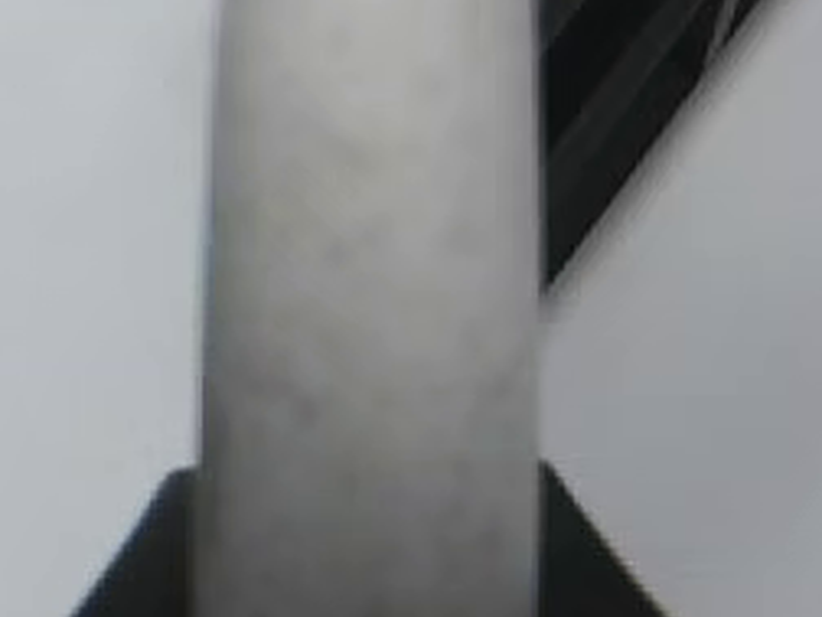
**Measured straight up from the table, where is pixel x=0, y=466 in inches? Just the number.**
0.0

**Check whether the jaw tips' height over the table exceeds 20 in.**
No

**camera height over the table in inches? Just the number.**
14.2

